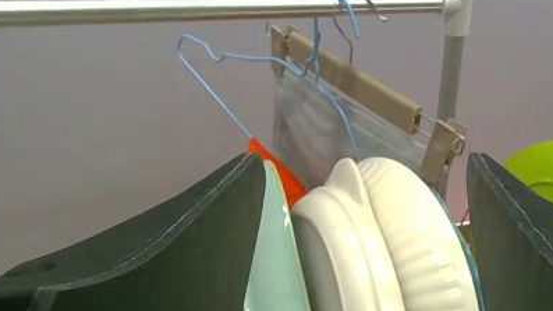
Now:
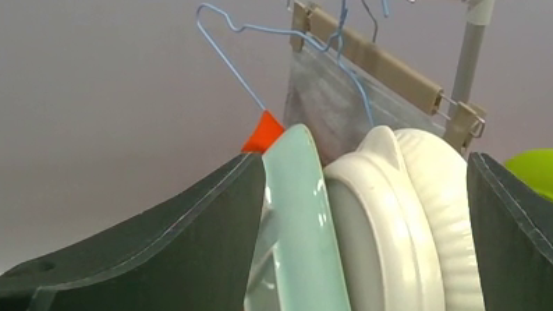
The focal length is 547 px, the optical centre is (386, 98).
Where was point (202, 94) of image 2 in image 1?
[192, 124]
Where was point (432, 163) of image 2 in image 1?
[397, 195]
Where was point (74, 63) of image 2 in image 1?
[61, 105]
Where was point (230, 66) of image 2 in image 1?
[217, 95]
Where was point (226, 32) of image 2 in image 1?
[210, 61]
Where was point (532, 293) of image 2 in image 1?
on the gripper
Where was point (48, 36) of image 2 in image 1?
[32, 81]
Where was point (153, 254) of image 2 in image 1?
on the gripper
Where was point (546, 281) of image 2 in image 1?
on the gripper
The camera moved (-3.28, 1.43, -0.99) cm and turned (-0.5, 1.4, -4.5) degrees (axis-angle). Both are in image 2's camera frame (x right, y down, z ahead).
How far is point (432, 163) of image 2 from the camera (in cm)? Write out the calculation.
Same point in image 1: (397, 195)
Lens distortion: small
Corrected for the turn = (397, 195) rotated by (0.5, -1.4, 4.5) degrees = (376, 190)
Disparity in x = 376 − 432 = -56 px
Pixels from centre = 376 − 386 = -10 px
Depth = (focal length × move right − pixels from centre × move ahead) ÷ disparity = (547 × (-3.28) − (-10) × (-0.99)) ÷ (-56) = (-1794.16 − 9.9) ÷ (-56) = -1804.06 ÷ (-56) = 32.2 cm
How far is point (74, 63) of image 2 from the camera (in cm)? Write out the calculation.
Same point in image 1: (61, 105)
Lens distortion: small
Corrected for the turn = (61, 105) rotated by (0.5, -1.4, 4.5) degrees = (43, 74)
Disparity in x = 43 − 74 = -31 px
Pixels from centre = 43 − 386 = -343 px
Depth = (focal length × move right − pixels from centre × move ahead) ÷ disparity = (547 × (-3.28) − (-343) × (-0.99)) ÷ (-31) = (-1794.16 − 339.57) ÷ (-31) = -2133.73 ÷ (-31) = 68.8 cm
